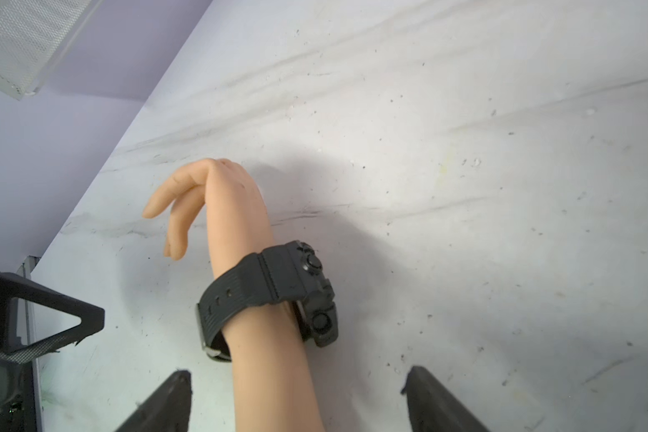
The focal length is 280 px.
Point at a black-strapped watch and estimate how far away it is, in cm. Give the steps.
Location: (279, 275)
Edge pixels: (196, 310), (332, 290)
Apparent span = sqrt((332 - 196)**2 + (310 - 290)**2) = 137 px
Physical span ~ 7.0 cm
Distance from the camera = focal length * physical span / apparent span = 280 * 7.0 / 137 = 14.3 cm
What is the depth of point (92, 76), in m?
0.485
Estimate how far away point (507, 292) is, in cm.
13.5
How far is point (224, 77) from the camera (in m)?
0.376
